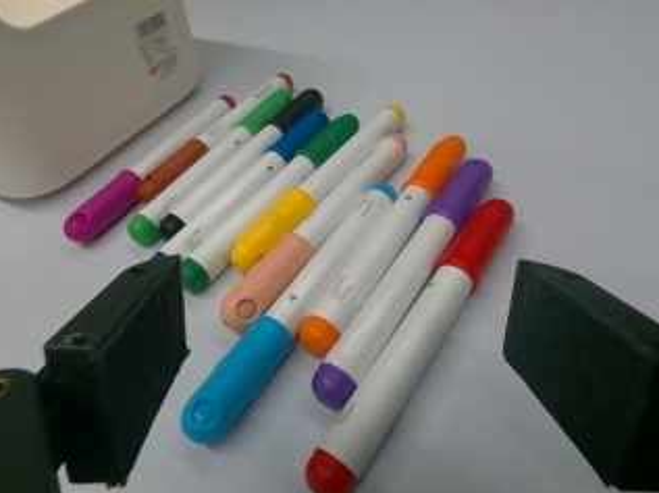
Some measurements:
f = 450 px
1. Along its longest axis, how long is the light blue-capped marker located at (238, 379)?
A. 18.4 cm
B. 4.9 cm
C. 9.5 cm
B. 4.9 cm
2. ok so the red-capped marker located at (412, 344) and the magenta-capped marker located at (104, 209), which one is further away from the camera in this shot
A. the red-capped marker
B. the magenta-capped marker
B. the magenta-capped marker
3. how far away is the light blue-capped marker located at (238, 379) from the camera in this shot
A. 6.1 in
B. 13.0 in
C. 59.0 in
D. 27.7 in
A. 6.1 in
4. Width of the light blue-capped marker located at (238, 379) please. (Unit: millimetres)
18 mm
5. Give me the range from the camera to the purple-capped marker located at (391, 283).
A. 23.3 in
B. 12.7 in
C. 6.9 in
C. 6.9 in
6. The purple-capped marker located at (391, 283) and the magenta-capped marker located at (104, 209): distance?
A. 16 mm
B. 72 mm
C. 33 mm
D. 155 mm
D. 155 mm
